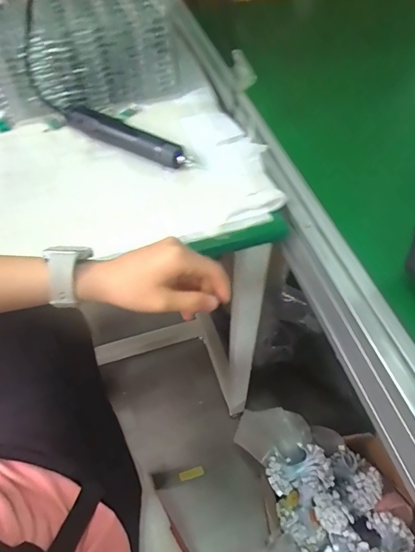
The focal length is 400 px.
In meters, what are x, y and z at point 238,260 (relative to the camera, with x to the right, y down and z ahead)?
(0.049, -0.025, 0.620)

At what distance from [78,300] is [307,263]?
29.9cm

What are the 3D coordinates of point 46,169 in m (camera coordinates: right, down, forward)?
(-0.250, -0.167, 0.617)

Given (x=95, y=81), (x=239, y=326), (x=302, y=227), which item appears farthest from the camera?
(x=239, y=326)

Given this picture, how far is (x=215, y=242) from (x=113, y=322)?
635 mm

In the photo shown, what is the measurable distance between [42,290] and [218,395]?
0.869 metres

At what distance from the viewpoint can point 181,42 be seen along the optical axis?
2.173 feet

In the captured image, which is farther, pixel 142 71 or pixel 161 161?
pixel 142 71

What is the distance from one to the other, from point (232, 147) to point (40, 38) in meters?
0.326

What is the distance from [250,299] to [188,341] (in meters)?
0.600

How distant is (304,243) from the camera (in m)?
0.508

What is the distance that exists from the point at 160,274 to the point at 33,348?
26.9 centimetres

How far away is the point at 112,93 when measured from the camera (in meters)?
0.645

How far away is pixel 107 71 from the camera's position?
24.40 inches

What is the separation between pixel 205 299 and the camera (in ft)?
1.259

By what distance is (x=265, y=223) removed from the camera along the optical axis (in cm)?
49.1

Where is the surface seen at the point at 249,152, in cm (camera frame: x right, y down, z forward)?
(6.0, -18.0, 57.0)

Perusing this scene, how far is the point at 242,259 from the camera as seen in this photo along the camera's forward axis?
617 millimetres

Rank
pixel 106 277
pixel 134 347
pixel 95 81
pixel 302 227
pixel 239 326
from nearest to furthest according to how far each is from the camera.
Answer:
pixel 106 277 < pixel 302 227 < pixel 95 81 < pixel 239 326 < pixel 134 347

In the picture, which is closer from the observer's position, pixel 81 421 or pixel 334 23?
pixel 81 421

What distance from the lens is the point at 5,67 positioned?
2.097ft

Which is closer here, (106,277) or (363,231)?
(106,277)

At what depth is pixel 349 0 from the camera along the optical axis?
45.50 inches
